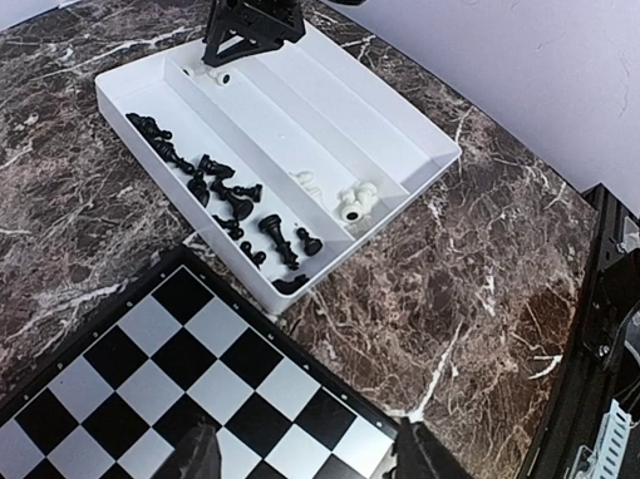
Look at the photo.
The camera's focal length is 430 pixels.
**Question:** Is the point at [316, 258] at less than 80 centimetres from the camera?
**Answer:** Yep

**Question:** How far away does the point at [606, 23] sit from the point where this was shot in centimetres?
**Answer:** 43.2 centimetres

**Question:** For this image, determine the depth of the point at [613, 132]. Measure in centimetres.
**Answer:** 51.4 centimetres

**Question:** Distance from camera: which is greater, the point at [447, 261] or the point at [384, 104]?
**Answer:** The point at [384, 104]

